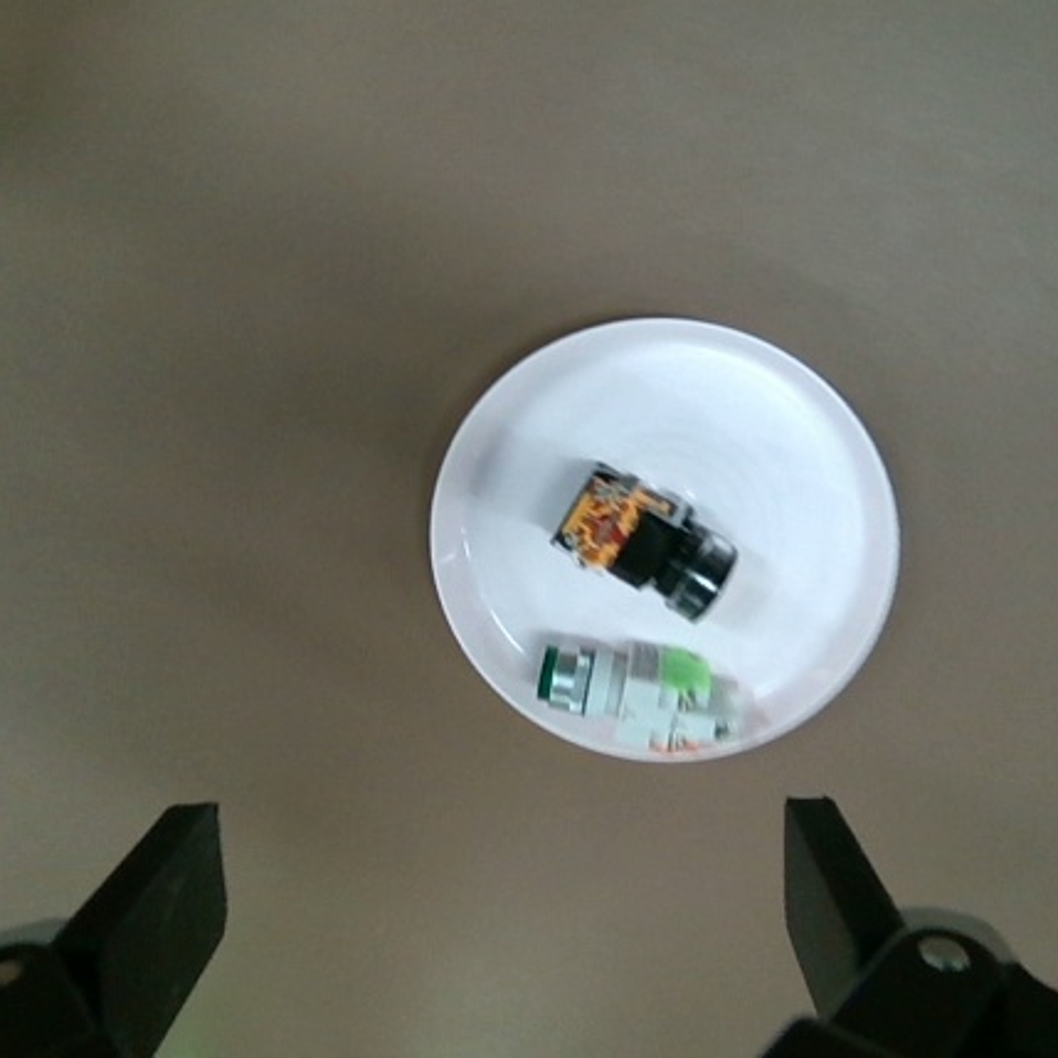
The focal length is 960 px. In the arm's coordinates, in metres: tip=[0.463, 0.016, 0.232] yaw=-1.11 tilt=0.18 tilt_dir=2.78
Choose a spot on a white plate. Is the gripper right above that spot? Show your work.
White plate: at (704, 410)
Where the gripper would land: (604, 497)
Gap right in the picture ≈ 0.036 m
Gap up in the picture ≈ 0.030 m
Picture right, in the arm's axes = (cos(yaw), sin(yaw)) = (cos(-1.11), sin(-1.11)) = (0.445, -0.896)
Picture up, in the arm's axes = (-sin(yaw), cos(yaw)) = (0.896, 0.445)
Move = gap right * picture right + gap up * picture up = 0.036 * (0.445, -0.896) + 0.030 * (0.896, 0.445) = (0.043, -0.019) m
Target = tip + move = (0.463, 0.016) + (0.043, -0.019) = (0.506, -0.003) m
Distance to move = sqrt(0.043^2 + (-0.019)^2) = 0.047 m
Lined up (within 0.02 m)? 0.047 >= 0.02, so no
